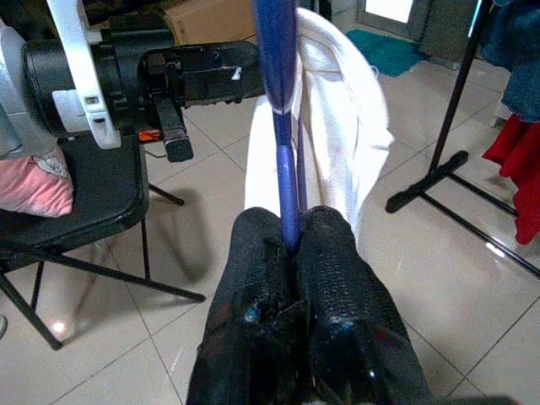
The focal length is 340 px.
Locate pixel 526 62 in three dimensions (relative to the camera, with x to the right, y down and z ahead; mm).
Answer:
(498, -266, 664)

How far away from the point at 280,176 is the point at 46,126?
0.15 meters

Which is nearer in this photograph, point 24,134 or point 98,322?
point 24,134

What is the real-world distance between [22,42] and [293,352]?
186 mm

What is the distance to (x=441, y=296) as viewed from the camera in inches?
34.15

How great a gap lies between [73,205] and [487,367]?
1.01 m

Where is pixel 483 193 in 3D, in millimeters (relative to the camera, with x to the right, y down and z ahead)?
(655, -11, 1050)

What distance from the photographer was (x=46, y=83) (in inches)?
6.13

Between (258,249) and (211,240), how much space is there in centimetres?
106.9

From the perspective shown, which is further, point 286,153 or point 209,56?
point 209,56

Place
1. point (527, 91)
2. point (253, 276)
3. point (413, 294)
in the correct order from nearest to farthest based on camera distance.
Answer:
point (253, 276) → point (527, 91) → point (413, 294)

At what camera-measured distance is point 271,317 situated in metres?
0.06

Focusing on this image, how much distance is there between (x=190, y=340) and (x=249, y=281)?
0.95m

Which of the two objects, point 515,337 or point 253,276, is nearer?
point 253,276

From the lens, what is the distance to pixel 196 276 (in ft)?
3.39

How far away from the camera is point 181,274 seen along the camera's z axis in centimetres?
105.1

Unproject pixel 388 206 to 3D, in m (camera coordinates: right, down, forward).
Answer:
(0.361, 0.028, 1.054)

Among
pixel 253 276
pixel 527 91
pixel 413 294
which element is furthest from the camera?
pixel 413 294

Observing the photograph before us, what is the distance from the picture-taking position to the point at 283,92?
0.08 m

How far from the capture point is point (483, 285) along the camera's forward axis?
87.1 cm

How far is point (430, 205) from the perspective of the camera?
3.464 feet

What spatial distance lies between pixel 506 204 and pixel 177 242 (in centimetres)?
104.5

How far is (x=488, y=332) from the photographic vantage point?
803 mm
